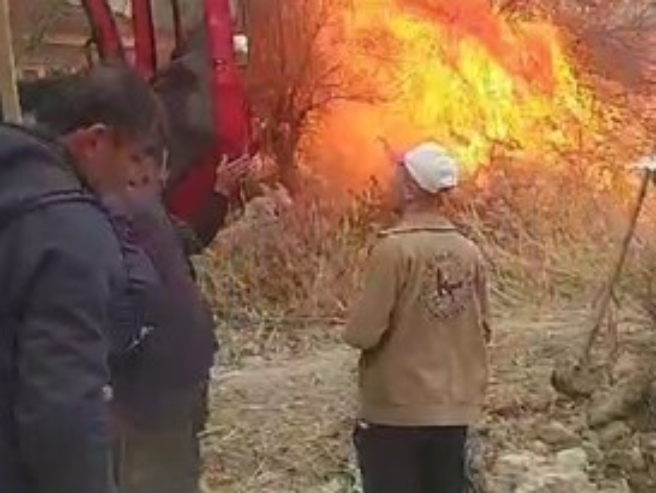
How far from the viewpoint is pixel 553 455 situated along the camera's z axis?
20.9 ft

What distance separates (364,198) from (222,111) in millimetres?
4915

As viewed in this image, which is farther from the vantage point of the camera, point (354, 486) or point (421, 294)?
point (354, 486)

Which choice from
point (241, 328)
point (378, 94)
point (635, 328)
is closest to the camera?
point (635, 328)

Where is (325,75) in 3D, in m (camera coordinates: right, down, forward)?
(-0.02, -1.36, 11.54)

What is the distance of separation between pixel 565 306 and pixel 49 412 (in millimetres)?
7195

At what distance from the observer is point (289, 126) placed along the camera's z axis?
1156 cm

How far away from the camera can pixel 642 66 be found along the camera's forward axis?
41.8ft

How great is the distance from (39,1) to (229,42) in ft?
3.23

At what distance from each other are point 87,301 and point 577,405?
490 centimetres

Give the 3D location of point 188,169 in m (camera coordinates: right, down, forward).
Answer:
(-0.57, -0.31, 5.90)

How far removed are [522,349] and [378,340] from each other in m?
3.71

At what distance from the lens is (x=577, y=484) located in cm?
589

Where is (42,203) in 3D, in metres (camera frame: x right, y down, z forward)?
(-0.46, -0.07, 2.34)

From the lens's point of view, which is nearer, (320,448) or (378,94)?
(320,448)

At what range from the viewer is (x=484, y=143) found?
1155cm

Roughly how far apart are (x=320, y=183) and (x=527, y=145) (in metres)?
1.81

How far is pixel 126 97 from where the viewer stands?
256cm

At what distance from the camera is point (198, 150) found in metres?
5.89

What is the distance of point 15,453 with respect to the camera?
2345 millimetres

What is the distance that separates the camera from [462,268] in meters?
4.33

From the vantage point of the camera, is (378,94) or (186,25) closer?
(186,25)

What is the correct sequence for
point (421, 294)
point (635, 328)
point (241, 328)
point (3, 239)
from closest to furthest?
point (3, 239), point (421, 294), point (635, 328), point (241, 328)
